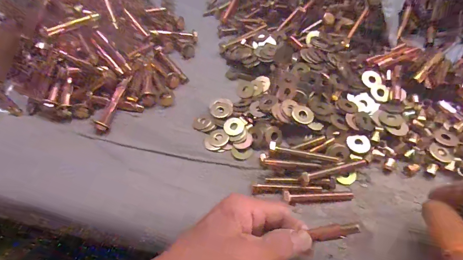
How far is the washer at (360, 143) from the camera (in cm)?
26.5
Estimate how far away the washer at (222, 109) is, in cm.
30.8
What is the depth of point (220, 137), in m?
0.282
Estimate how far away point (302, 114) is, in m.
0.265
